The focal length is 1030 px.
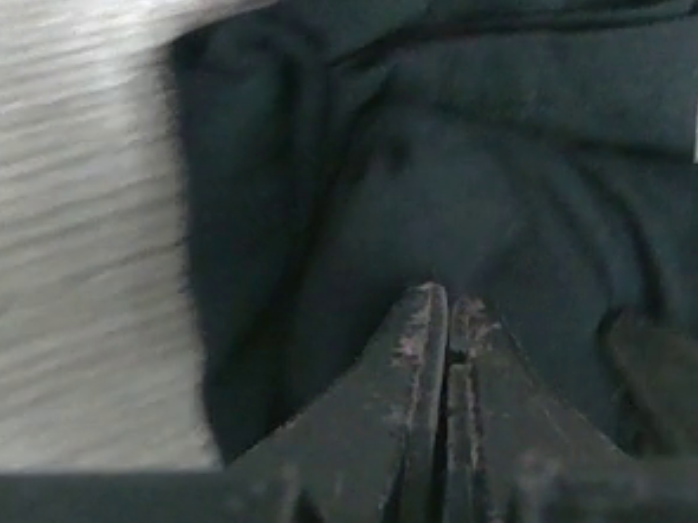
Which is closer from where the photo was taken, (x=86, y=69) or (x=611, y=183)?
(x=86, y=69)

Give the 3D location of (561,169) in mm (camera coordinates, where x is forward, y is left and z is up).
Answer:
(181, -39, 17)

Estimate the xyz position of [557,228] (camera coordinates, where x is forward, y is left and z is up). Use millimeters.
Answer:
(180, -38, 6)

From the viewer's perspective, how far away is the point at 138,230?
0.555 ft

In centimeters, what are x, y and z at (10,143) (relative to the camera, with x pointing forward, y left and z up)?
(15.7, 5.0, 1.8)

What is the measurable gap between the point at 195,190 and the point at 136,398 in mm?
37

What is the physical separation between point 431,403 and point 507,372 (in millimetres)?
12

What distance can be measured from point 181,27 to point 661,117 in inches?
3.75

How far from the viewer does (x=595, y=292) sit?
0.605ft

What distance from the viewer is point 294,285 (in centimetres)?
17.2

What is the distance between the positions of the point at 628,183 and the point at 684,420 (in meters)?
0.048

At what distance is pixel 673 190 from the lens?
0.196m

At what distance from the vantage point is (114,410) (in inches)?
6.91

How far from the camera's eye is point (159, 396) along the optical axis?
178 mm

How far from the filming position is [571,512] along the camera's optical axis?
0.110 feet

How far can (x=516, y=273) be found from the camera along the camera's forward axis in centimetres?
17.4

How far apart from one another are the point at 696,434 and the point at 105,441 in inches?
3.81

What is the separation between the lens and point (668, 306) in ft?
0.636

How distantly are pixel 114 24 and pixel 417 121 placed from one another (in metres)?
0.050
